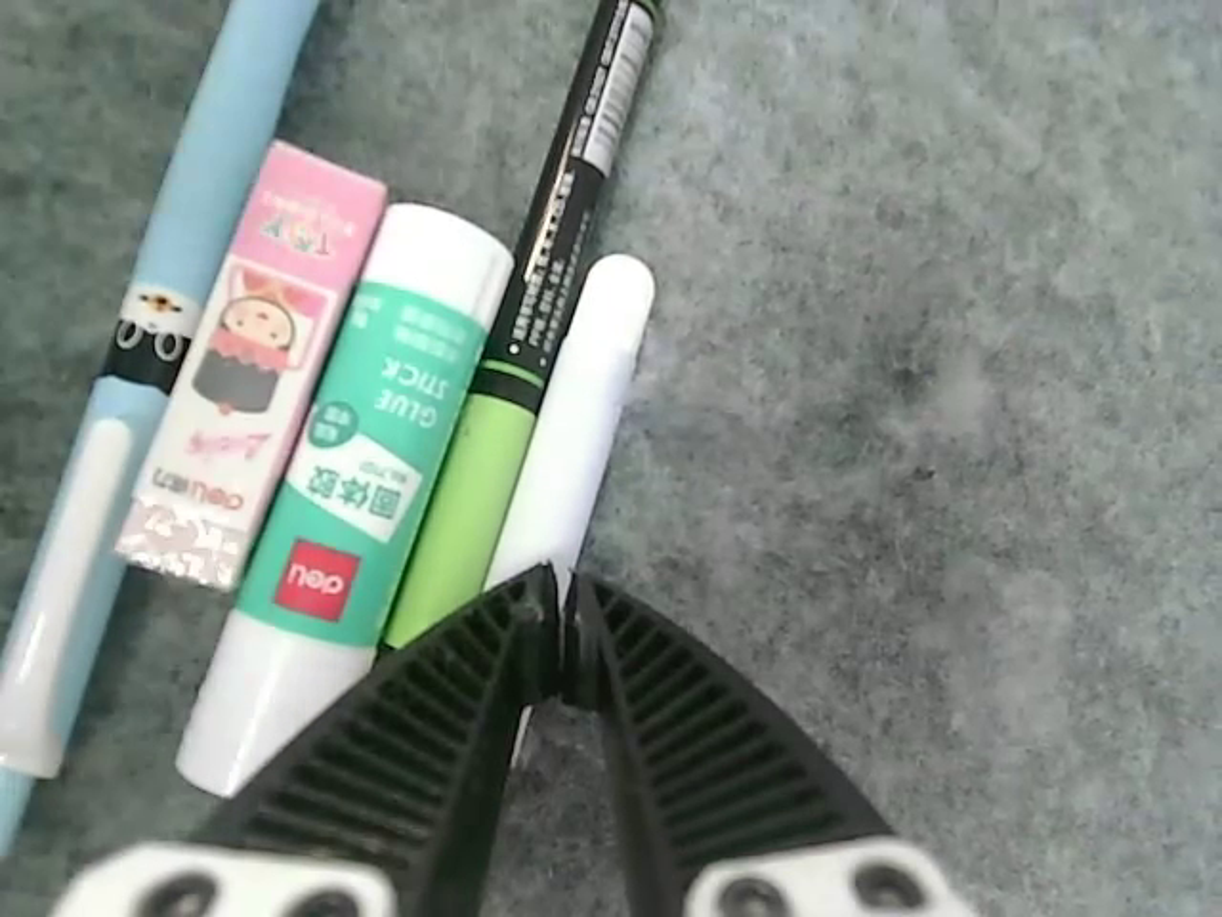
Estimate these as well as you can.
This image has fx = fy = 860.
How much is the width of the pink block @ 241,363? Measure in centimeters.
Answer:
About 1.7 cm.
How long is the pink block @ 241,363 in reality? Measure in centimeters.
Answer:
About 6.0 cm.
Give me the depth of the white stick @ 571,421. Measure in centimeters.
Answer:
About 13.4 cm.
